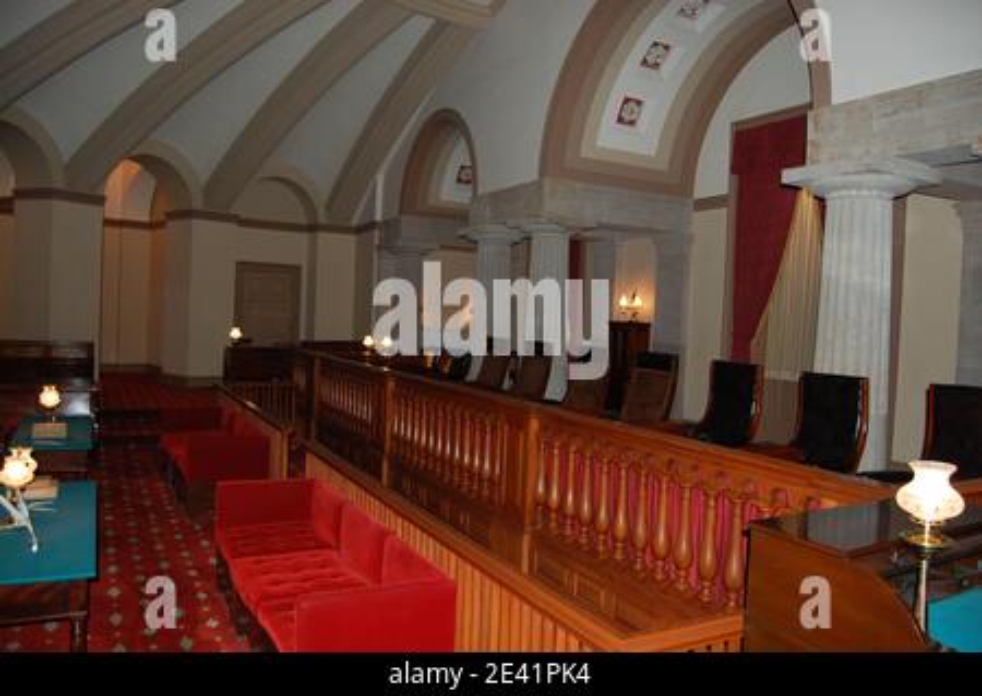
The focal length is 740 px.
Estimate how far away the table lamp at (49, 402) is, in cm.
665.6
